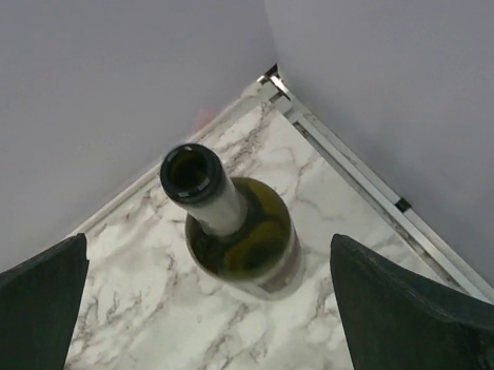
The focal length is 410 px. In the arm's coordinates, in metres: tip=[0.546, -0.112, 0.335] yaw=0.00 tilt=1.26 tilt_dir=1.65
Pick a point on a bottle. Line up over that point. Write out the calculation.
Bottle: pixel (239, 231)
Spot straight below the gripper: (292, 319)
Offset right in the image ≈ -0.006 m
Offset up in the image ≈ 0.032 m
Image right, in the arm's axes = (cos(yaw), sin(yaw)) = (cos(0.00), sin(0.00)) = (1.000, 0.000)
Image up, in the arm's axes = (-sin(yaw), cos(yaw)) = (0.000, 1.000)
Move = offset right * image right + offset up * image up = -0.006 * (1.000, 0.000) + 0.032 * (0.000, 1.000) = (-0.006, 0.032) m
Target = tip + move = (0.546, -0.112) + (-0.006, 0.032) = (0.540, -0.080) m
Distance to move = sqrt((-0.006)^2 + 0.032^2) = 0.033 m
Lined up before the move (within 0.02 m)? 0.033 >= 0.02, so no
